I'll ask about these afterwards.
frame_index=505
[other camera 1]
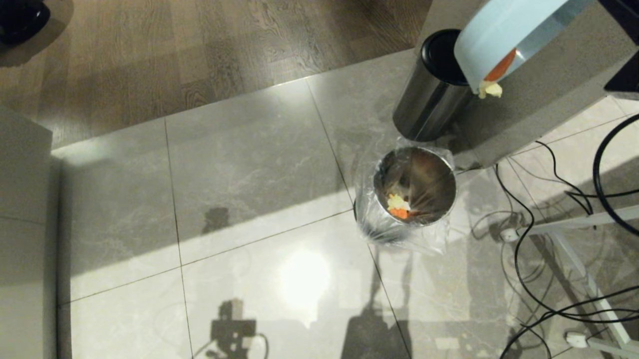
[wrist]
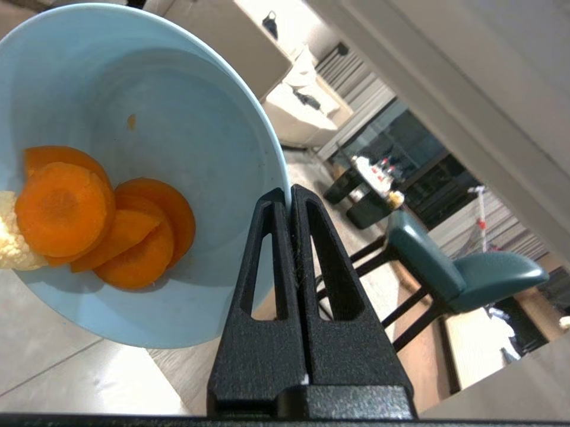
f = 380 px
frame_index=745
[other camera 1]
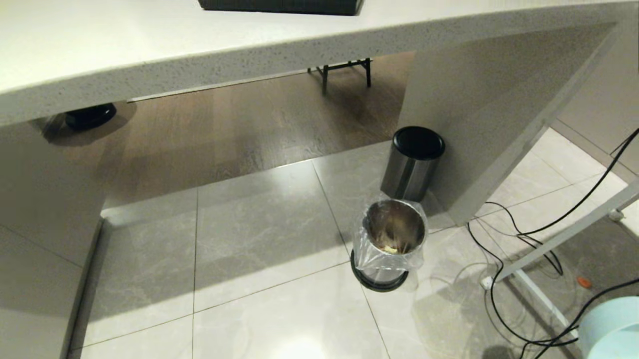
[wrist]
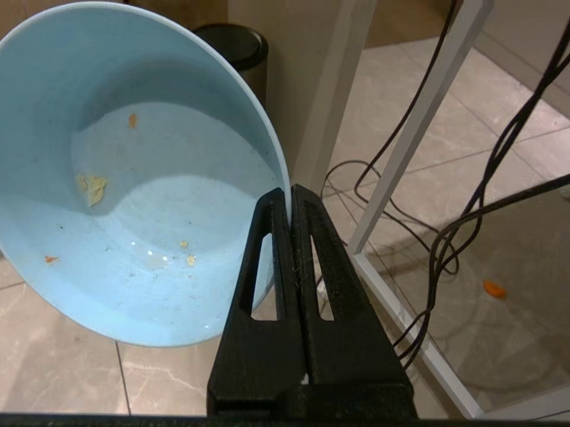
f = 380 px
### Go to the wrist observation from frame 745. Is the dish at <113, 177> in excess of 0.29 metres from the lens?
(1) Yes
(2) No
2

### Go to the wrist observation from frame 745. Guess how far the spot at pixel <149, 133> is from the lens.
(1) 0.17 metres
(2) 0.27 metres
1

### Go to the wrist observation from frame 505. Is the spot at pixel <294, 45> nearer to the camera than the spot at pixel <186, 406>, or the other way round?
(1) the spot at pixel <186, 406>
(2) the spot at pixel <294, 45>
1

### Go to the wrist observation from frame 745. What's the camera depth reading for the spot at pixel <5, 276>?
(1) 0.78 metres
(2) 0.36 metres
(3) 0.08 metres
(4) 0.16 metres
1

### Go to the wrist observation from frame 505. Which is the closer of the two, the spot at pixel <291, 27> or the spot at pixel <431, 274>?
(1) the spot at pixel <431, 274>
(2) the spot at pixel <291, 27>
1

